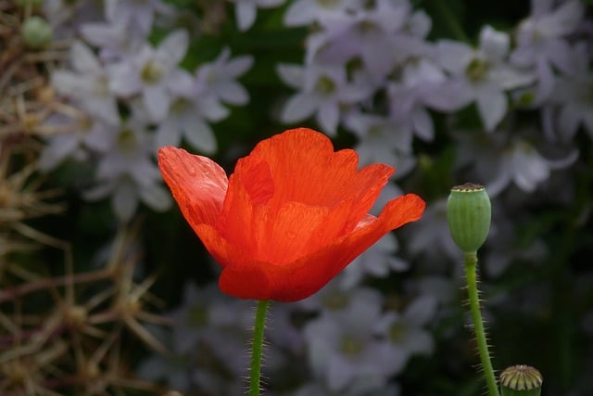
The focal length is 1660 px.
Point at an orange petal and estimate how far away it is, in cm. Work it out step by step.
Position in the image: (317, 261)
Edge pixels: (226, 292), (422, 210)
Size in the image = √((422 - 226)² + (292 - 210)²) = 212 px
Actual size ≈ 5.7 cm
Depth = focal length · actual size / size in the image = 1660 · 5.7 / 212 = 44.6 cm
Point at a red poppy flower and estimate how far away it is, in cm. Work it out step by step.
Position in the image: (284, 211)
Edge pixels: (181, 210), (420, 215)
Size in the image = √((420 - 181)² + (215 - 210)²) = 239 px
Actual size ≈ 6.6 cm
Depth = focal length · actual size / size in the image = 1660 · 6.6 / 239 = 45.8 cm
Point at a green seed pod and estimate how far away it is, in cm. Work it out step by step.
Position in the image: (469, 216)
Edge pixels: (468, 183), (470, 252)
Size in the image = √((470 - 468)² + (252 - 183)²) = 69 px
Actual size ≈ 1.9 cm
Depth = focal length · actual size / size in the image = 1660 · 1.9 / 69 = 45.7 cm
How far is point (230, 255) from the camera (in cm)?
44.2
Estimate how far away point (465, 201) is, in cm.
45.3
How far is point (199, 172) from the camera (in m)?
0.48
